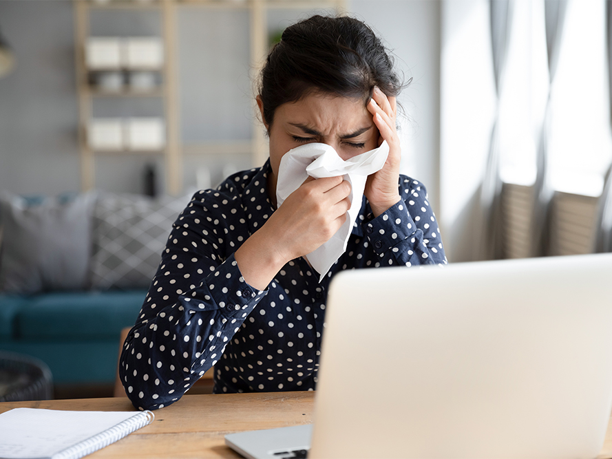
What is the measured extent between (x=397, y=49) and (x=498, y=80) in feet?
3.26

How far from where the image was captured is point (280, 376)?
3.59ft

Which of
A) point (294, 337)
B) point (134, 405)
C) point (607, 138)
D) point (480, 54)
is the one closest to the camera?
point (134, 405)

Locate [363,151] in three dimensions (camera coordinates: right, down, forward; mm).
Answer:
(101, -136, 1036)

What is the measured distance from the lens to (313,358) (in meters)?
1.08

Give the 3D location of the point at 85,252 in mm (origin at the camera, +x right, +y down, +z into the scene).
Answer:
(-1148, 122, 3103)

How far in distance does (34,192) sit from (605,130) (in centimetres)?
421

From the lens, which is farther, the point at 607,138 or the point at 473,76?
the point at 473,76

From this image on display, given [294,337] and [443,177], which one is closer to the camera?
[294,337]

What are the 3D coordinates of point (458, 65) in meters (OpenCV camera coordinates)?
(1.22, -1.31, 4.76)

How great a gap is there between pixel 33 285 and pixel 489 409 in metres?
2.91

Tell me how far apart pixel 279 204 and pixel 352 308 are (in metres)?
0.58

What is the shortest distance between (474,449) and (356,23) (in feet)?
2.62

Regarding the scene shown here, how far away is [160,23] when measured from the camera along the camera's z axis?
482cm

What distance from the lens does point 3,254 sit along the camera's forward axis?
3.03m

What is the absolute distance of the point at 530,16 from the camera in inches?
163

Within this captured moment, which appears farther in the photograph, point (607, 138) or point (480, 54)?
point (480, 54)

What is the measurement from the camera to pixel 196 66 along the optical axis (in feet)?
16.0

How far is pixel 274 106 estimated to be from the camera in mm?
1062

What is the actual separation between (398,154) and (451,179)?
392 centimetres

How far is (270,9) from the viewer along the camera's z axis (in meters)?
4.89

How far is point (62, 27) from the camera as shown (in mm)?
4773

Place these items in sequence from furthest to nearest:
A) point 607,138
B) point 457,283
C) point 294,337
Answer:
1. point 607,138
2. point 294,337
3. point 457,283
